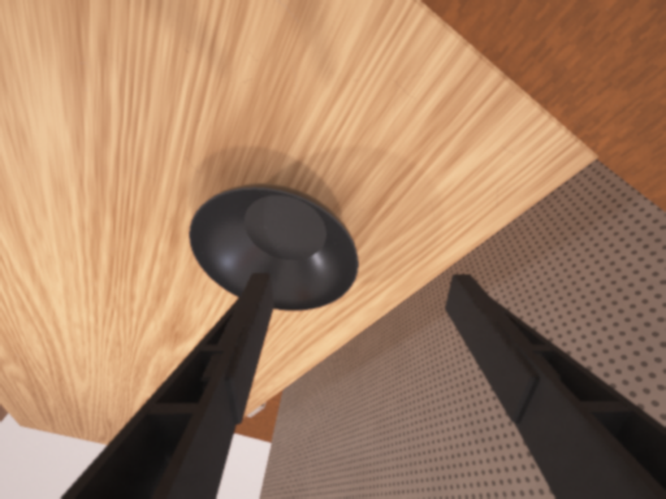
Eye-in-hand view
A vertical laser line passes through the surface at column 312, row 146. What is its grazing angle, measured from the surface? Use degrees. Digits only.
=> 90
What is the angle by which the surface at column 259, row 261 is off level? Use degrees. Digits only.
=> 42
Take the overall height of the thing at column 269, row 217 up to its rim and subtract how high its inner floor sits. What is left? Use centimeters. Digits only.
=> 3.9
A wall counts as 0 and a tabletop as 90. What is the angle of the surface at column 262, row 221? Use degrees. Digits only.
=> 90
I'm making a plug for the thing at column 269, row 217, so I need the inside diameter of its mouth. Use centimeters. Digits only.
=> 13.3
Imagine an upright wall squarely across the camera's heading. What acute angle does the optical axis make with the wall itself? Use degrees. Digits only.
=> 43
